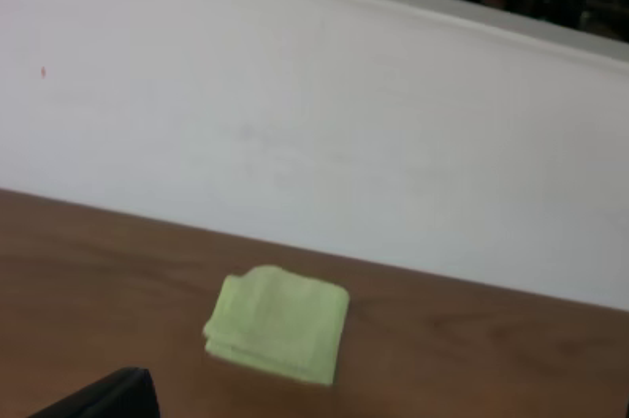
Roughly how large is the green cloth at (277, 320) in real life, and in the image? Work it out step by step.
True size ≈ 15.2 cm
Edges: (217, 303), (339, 338)
Size in pixels = √((339 − 217)² + (338 − 303)²) = 127 px
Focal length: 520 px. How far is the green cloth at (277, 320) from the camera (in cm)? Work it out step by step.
Depth = focal length × true size ÷ size in pixels = 520 × 15.2 ÷ 127 = 62.2 cm
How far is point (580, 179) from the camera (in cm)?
75.4
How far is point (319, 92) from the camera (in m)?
0.69
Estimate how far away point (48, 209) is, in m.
0.73
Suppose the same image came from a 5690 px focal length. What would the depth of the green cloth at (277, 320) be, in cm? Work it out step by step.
Depth = focal length × true size ÷ size in pixels = 5690 × 15.2 ÷ 127 = 681.0 cm
